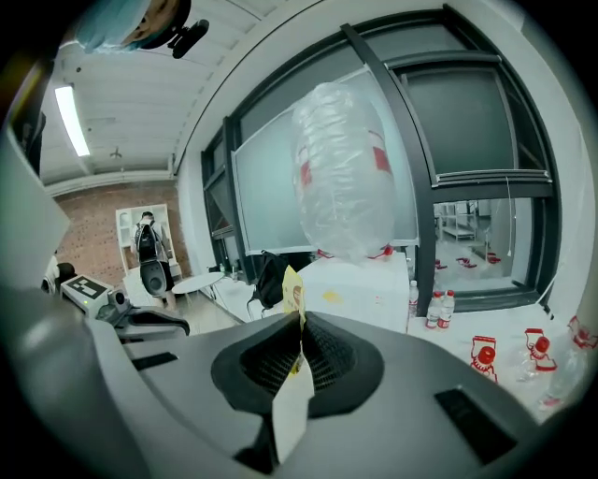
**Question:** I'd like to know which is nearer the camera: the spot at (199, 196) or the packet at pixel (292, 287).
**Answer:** For the spot at (199, 196) versus the packet at pixel (292, 287), closer to the camera is the packet at pixel (292, 287).

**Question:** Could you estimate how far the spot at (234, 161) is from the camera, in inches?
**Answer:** The estimated depth of the spot at (234, 161) from the camera is 62.4 in.

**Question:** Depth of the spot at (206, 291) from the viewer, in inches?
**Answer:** The depth of the spot at (206, 291) is 83.9 in.

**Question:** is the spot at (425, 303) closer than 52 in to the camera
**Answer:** yep

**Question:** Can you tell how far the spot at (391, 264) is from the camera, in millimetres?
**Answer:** The spot at (391, 264) is at a depth of 329 mm.

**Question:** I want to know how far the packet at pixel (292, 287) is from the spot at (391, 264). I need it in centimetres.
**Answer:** The actual distance between the packet at pixel (292, 287) and the spot at (391, 264) is close to 31.4 cm.

